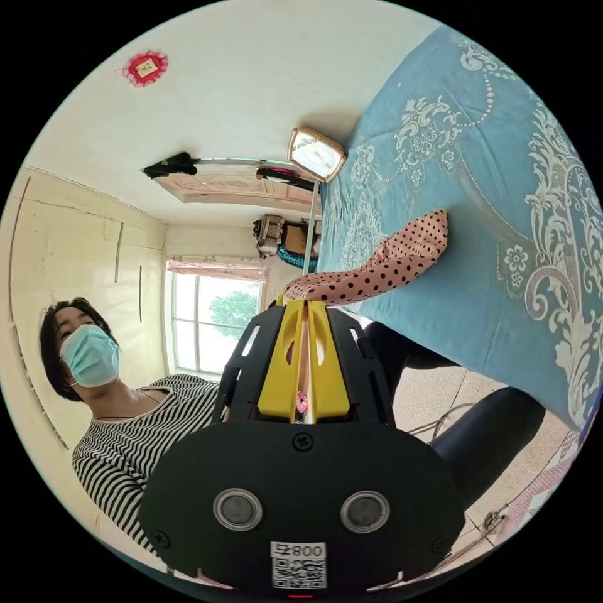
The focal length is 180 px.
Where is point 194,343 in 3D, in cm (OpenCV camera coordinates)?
(-249.2, 82.6, 355.2)

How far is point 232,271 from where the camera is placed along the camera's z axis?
3.115 m

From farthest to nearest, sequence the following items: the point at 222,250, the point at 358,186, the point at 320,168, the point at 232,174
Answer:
the point at 222,250 → the point at 232,174 → the point at 320,168 → the point at 358,186

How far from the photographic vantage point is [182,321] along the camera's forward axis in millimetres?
3444

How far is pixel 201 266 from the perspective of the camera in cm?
300.5

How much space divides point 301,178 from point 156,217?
2.948 metres

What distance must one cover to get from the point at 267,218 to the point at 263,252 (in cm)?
54.0

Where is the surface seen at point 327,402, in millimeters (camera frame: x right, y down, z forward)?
(9, 36, 62)

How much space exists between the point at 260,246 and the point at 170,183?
1.449 metres

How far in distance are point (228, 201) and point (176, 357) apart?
12.129 ft

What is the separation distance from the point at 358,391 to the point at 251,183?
6.688ft

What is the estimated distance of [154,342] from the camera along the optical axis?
9.532 ft

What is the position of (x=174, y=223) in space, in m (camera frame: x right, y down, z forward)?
(-2.604, -1.684, 2.772)

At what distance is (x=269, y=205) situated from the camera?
203.1cm

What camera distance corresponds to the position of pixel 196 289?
3.296m

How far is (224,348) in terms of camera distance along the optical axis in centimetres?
363.2

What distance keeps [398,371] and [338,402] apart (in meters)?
0.458

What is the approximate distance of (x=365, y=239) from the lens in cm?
59.6

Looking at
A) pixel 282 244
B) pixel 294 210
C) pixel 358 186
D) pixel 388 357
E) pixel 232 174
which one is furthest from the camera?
pixel 282 244

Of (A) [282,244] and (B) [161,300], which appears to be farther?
(B) [161,300]

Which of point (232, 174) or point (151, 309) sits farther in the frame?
point (151, 309)

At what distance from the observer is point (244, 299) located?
11.255 ft
